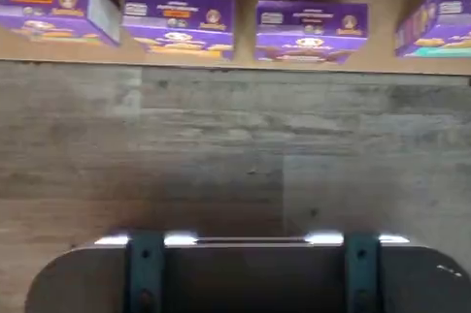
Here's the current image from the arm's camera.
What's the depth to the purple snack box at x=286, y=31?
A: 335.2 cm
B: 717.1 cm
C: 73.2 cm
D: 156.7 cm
C
